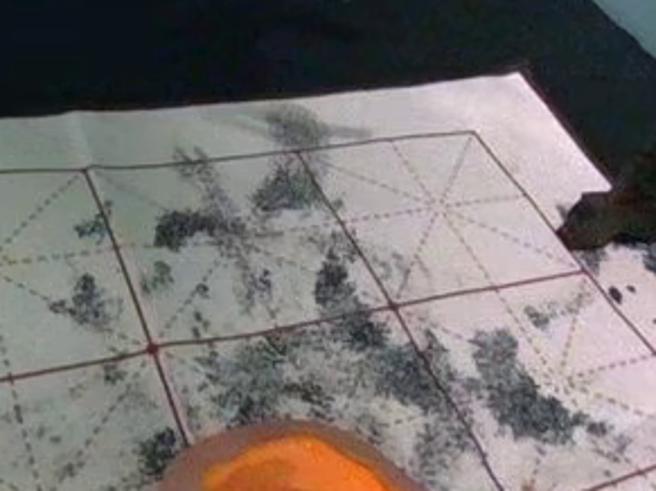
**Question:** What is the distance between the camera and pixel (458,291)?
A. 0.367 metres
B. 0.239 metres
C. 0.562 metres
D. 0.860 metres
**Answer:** A. 0.367 metres

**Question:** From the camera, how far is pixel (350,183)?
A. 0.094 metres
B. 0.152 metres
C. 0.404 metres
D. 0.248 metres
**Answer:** C. 0.404 metres

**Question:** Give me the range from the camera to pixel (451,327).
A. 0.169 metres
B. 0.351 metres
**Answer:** B. 0.351 metres

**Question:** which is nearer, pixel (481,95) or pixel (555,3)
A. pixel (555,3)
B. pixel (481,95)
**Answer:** B. pixel (481,95)

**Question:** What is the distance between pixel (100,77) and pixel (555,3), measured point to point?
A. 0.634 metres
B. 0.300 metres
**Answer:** B. 0.300 metres

